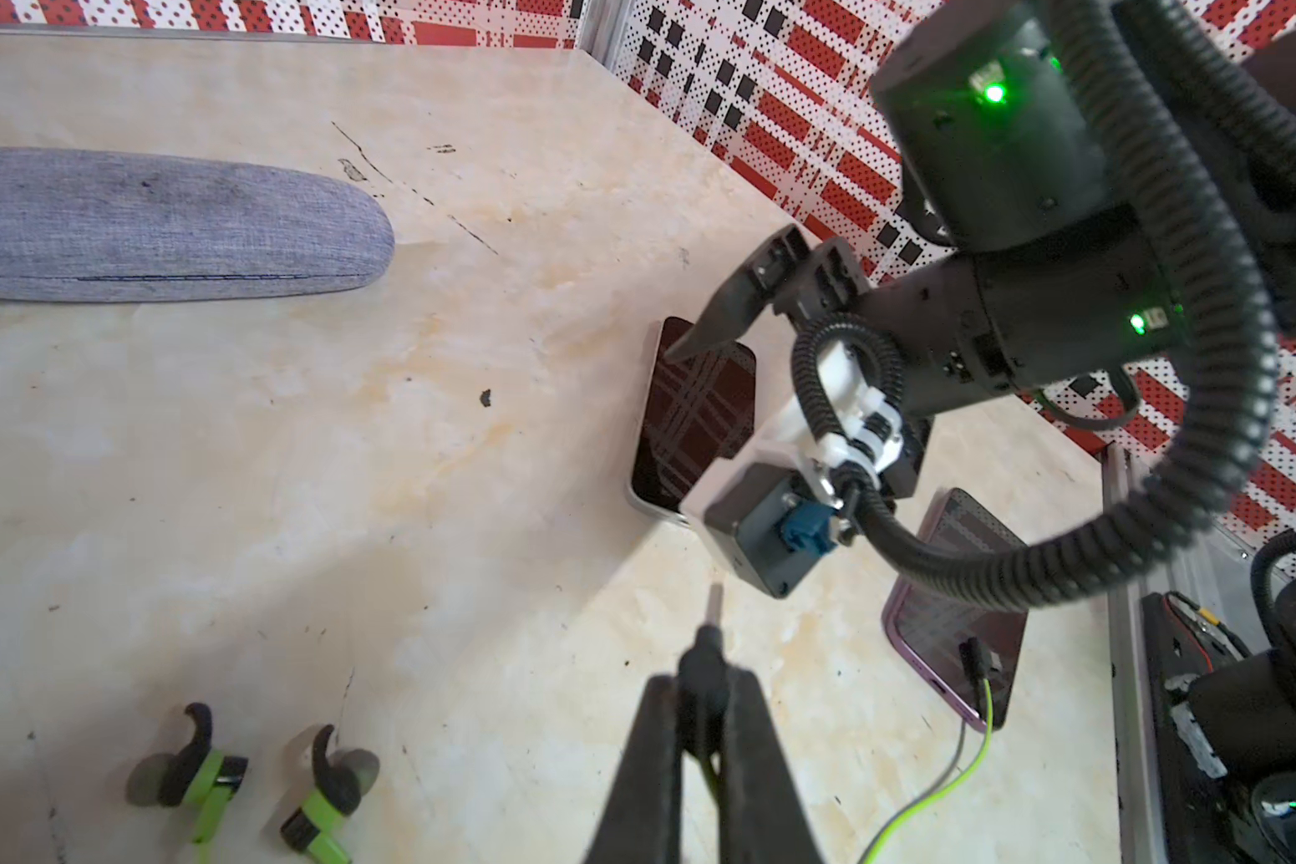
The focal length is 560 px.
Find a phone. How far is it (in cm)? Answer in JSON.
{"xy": [697, 426], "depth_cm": 33.6}
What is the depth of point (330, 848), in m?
0.162
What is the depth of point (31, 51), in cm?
31.4
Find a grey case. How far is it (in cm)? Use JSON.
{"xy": [234, 221], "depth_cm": 24.8}
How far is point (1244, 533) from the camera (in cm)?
56.3
